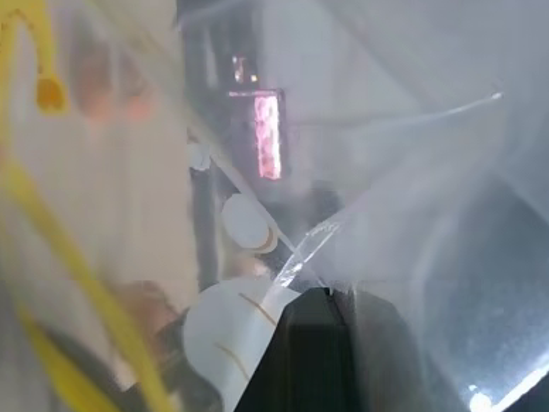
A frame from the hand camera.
For this image, determine the depth of pixel (297, 340). (Unit: centimetres)
7.4 cm

Length of the straight line joining pixel (293, 381) and pixel (324, 348) in centimetres?
0.6 cm

Work out how far pixel (293, 381) is from the camera's viewpoint. (Unit: centimetres)
6.8 cm

Estimate depth: pixel (289, 310). (Unit: centimetres)
8.2 cm

Work out how far pixel (289, 310) is from pixel (319, 388). (Unit: centimetres)
1.7 cm

What distance is there between pixel (313, 371) and pixel (297, 340) in centimetres?
0.7 cm

Report the depth value at pixel (319, 388). (Unit: centimetres)
6.6 cm

